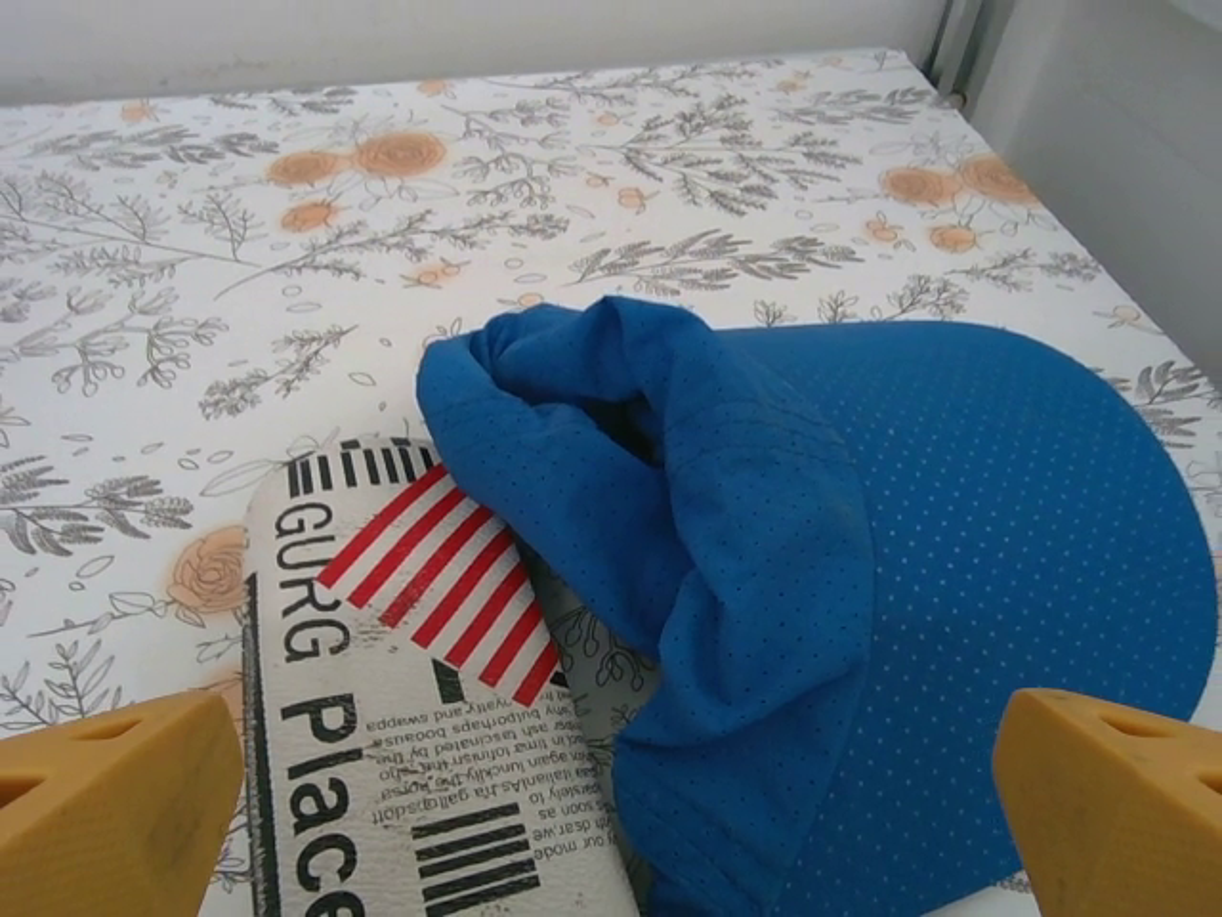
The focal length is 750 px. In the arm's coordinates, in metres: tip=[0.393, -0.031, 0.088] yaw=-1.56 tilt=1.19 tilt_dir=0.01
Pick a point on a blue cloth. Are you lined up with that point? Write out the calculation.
Blue cloth: pixel (863, 533)
Spot straight below the gripper: (620, 846)
Gap right in the picture ≈ 0.049 m
Gap up in the picture ≈ 0.049 m
Picture right, in the arm's axes = (cos(yaw), sin(yaw)) = (cos(-1.56), sin(-1.56)) = (0.011, -1.000)
Picture up, in the arm's axes = (-sin(yaw), cos(yaw)) = (1.000, 0.011)
Move = gap right * picture right + gap up * picture up = 0.049 * (0.011, -1.000) + 0.049 * (1.000, 0.011) = (0.050, -0.048) m
New position = tip + move = (0.393, -0.031) + (0.050, -0.048) = (0.443, -0.079) m
Length of the move = sqrt(0.050^2 + (-0.048)^2) = 0.069 m
Lined up (within 0.02 m)? 0.069 >= 0.02, so no
